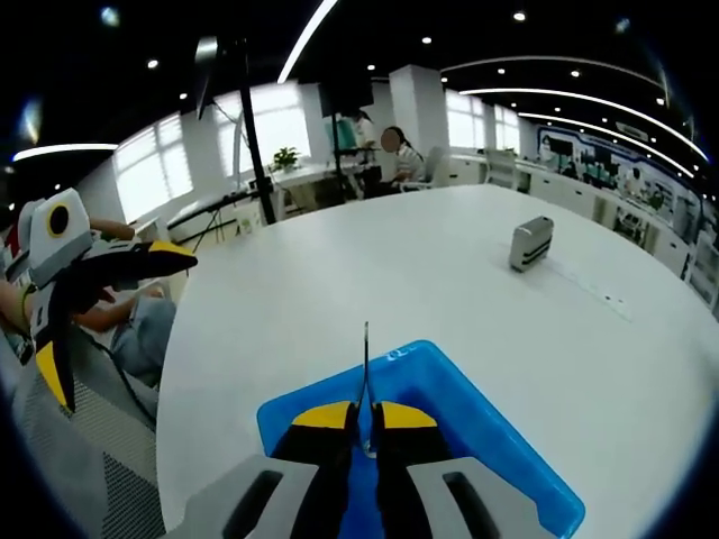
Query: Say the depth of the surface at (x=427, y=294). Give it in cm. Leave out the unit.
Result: 28.2
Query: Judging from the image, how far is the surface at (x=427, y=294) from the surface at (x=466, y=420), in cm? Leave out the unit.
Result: 18.0
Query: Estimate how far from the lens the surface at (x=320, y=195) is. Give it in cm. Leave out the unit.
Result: 257.6
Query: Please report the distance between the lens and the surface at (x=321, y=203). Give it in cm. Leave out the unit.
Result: 260.1
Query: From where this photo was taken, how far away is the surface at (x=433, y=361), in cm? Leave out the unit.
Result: 14.4
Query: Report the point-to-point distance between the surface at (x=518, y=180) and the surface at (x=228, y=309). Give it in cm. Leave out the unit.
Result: 293.4
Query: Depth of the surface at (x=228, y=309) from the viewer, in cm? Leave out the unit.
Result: 29.8
